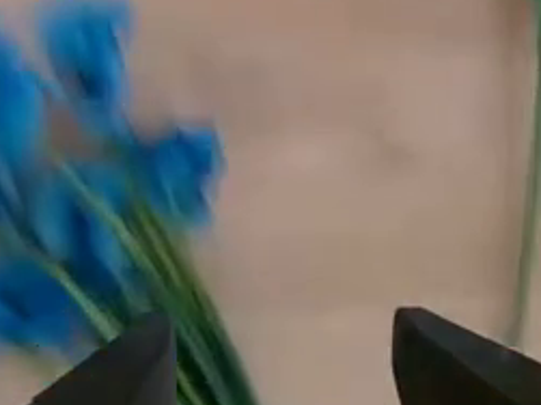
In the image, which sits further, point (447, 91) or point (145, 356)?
point (447, 91)

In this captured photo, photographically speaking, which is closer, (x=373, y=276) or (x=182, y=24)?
(x=182, y=24)

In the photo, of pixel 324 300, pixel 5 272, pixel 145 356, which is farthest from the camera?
pixel 324 300

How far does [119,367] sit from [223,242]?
0.158 m

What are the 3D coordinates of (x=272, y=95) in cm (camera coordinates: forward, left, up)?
(24.3, 0.0, 3.6)

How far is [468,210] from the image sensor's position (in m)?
0.270

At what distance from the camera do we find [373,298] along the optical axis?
25.9 cm

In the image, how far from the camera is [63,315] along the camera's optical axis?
0.220 m

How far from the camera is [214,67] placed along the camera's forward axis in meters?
0.235

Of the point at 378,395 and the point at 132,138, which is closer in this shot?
the point at 132,138

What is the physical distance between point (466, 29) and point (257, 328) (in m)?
0.134

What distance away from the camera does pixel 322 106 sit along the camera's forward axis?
0.815 feet

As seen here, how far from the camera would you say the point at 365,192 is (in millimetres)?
256

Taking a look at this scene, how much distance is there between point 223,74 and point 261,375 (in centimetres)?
10.6

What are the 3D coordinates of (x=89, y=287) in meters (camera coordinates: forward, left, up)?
(0.221, 0.059, -0.028)

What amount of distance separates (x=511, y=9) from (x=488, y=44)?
0.054 ft

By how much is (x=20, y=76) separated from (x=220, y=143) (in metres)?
0.068

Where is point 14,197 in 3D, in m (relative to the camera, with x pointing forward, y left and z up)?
(0.213, 0.080, 0.002)

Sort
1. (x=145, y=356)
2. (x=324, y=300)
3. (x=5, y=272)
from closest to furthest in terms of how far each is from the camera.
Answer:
1. (x=145, y=356)
2. (x=5, y=272)
3. (x=324, y=300)

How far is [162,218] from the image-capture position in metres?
0.227

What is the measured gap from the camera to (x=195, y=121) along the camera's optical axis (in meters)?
0.234

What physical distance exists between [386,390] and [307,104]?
0.362 feet

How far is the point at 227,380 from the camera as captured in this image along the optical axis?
0.239 m
